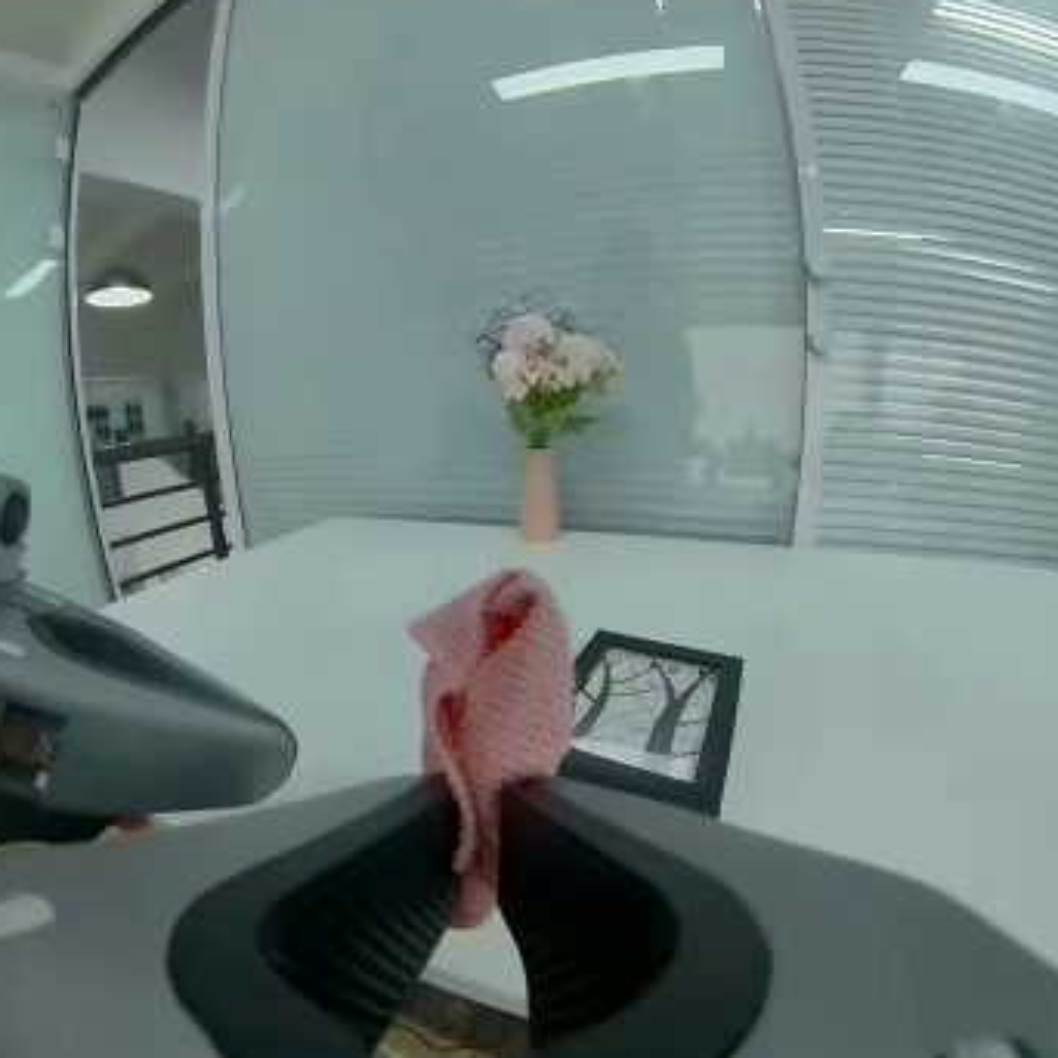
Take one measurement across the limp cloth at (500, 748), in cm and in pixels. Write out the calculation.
Physical size ≈ 3.4 cm
Endpoints: (426, 757), (571, 740)
Apparent size = √((571 - 426)² + (757 - 740)²) = 146 px
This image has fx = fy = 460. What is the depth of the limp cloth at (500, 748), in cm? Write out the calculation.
Distance = focal length × physical size / apparent size = 460 × 3.4 / 146 = 10.7 cm
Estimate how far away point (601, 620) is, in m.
0.408
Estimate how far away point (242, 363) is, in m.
0.895
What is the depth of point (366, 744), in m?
0.266
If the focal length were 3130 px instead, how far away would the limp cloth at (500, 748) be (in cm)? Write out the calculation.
Distance = focal length × physical size / apparent size = 3130 × 3.4 / 146 = 72.9 cm
